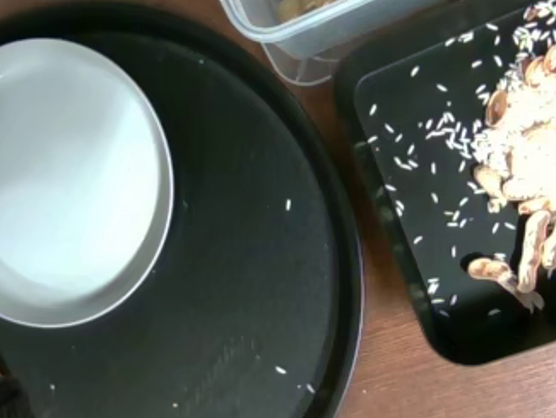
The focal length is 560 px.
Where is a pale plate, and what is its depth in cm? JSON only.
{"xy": [45, 161], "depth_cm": 37.7}
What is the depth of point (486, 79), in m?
0.33
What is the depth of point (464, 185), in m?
0.33
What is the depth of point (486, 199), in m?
0.33
